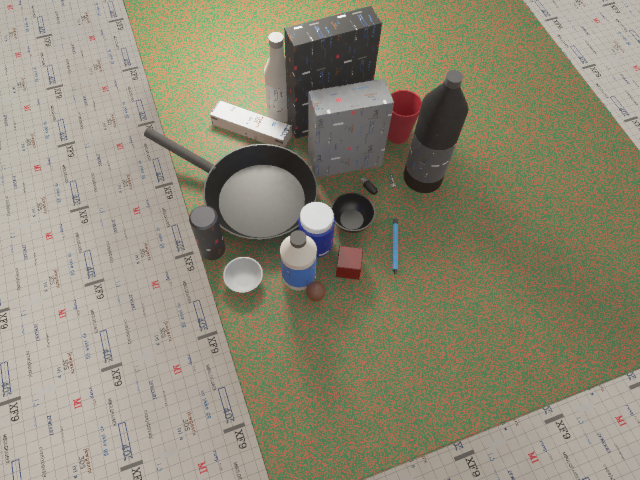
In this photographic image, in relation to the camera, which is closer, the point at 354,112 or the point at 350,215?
the point at 354,112

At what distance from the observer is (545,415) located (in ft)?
6.49

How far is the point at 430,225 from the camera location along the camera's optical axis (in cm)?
123.7

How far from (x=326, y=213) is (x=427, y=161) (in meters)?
0.24

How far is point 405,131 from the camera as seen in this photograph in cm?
129.4

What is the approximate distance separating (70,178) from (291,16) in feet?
4.36

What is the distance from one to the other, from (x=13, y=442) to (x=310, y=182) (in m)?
1.42

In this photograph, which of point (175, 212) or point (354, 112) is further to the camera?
point (175, 212)

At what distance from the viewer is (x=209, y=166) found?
124.1 centimetres

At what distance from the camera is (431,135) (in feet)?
3.64

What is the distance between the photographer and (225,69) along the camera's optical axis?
143.8 cm

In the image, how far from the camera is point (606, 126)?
1380mm

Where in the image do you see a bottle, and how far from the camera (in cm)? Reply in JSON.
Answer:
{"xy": [298, 260], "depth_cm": 105.6}

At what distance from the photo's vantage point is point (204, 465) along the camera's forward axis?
73.78 inches

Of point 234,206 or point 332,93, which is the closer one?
point 332,93

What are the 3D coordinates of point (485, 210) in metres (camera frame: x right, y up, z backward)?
(0.360, 0.064, -1.259)

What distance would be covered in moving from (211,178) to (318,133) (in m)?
0.26

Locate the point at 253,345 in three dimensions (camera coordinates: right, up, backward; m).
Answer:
(-0.127, -0.201, -1.101)
